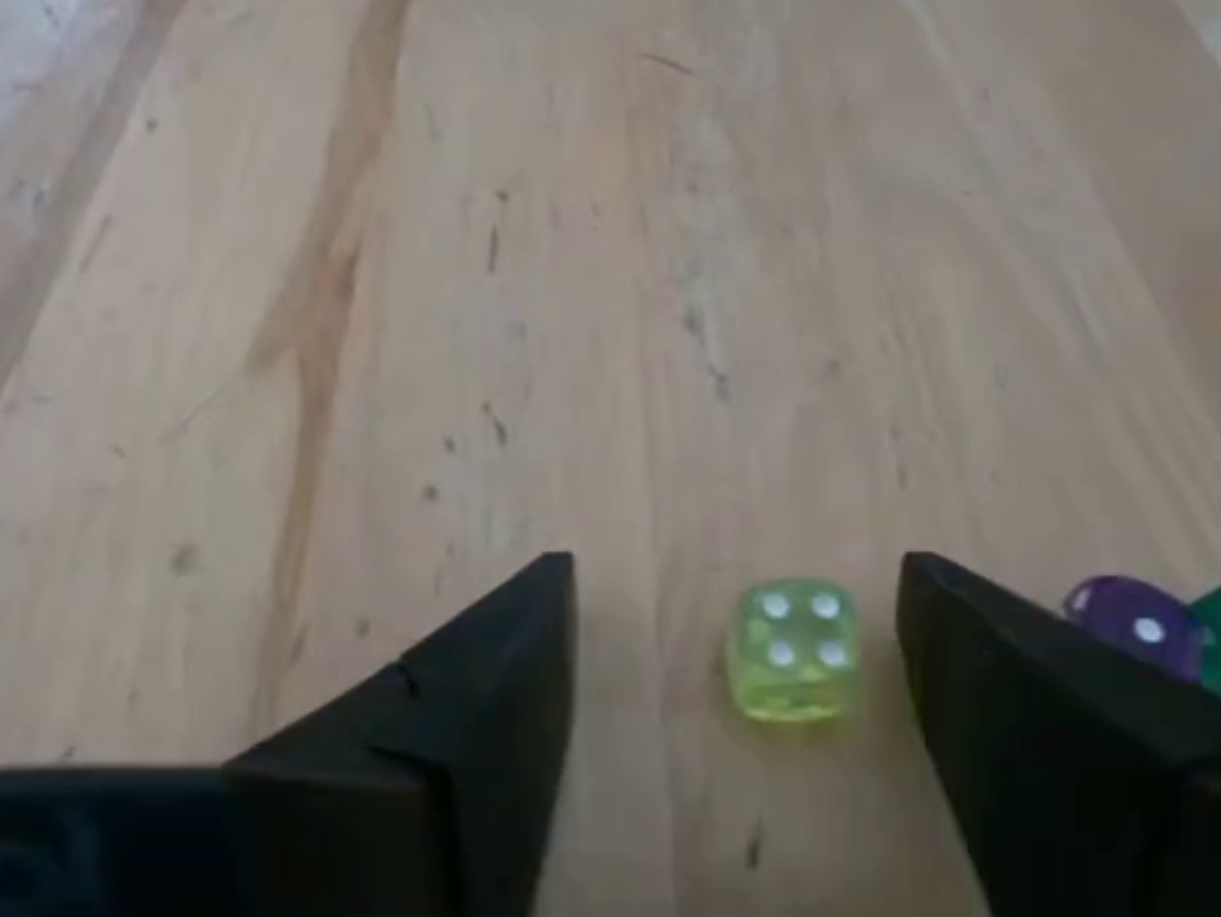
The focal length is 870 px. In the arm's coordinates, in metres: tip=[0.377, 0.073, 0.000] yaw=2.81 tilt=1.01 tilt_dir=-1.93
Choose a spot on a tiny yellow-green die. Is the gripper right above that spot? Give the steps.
Tiny yellow-green die: pixel (793, 654)
Spot straight below the gripper: (734, 591)
Error right in the image ≈ 0.006 m
Error up in the image ≈ -0.008 m
Image right, in the arm's axes = (cos(yaw), sin(yaw)) = (cos(2.81), sin(2.81)) = (-0.946, 0.326)
Image up, in the arm's axes = (-sin(yaw), cos(yaw)) = (-0.326, -0.946)
Move = error right × image right + error up × image up = 0.006 × (-0.946, 0.326) + (-0.008) × (-0.326, -0.946) = (-0.003, 0.010) m
Goal = tip + move = (0.377, 0.073) + (-0.003, 0.010) = (0.374, 0.083) m
Length of the move = √((-0.003)² + 0.010²) = 0.010 m
Lined up (within 0.02 m)? 0.010 < 0.02, so yes
